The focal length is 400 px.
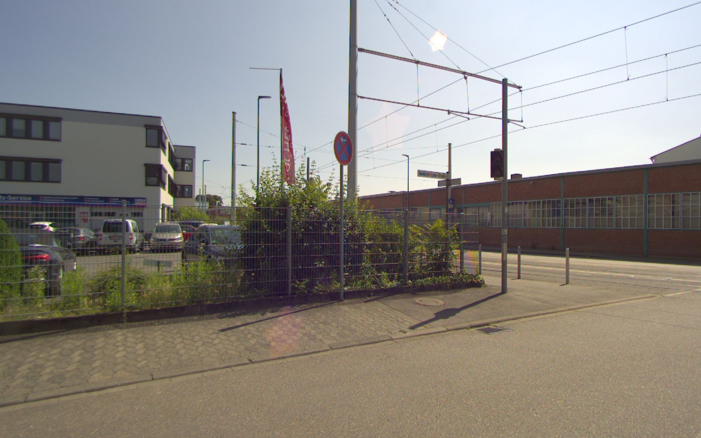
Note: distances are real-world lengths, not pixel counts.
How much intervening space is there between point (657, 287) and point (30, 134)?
43.1 metres

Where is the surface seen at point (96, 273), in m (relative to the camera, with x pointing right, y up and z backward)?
(-4.08, -0.84, -6.54)

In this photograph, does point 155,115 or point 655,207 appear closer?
point 655,207

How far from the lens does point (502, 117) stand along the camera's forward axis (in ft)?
28.2

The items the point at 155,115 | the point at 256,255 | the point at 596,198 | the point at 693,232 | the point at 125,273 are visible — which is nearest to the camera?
the point at 125,273

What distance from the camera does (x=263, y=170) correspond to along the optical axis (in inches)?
335

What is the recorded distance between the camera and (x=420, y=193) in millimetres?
42723

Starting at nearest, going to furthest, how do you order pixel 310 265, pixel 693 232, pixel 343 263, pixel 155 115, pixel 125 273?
pixel 125 273
pixel 310 265
pixel 343 263
pixel 693 232
pixel 155 115

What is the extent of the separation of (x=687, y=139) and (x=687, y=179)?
18215 millimetres

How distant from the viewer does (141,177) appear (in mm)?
37209

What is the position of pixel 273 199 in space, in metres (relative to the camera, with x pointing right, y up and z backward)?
(-1.44, 0.34, -7.59)

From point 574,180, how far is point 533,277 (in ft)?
70.8

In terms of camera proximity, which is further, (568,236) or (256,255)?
(568,236)

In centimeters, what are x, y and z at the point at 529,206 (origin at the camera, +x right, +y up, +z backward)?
(1393, 94, -3139)

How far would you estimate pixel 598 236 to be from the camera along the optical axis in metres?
26.3

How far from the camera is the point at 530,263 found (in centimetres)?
1365

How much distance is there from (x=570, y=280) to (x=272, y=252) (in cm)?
669

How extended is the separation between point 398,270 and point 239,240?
3.25 metres

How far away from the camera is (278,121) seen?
16799mm

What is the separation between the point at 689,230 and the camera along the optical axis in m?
22.3

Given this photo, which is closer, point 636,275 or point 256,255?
point 256,255

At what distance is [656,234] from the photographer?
23600 mm

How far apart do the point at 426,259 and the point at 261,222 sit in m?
3.70
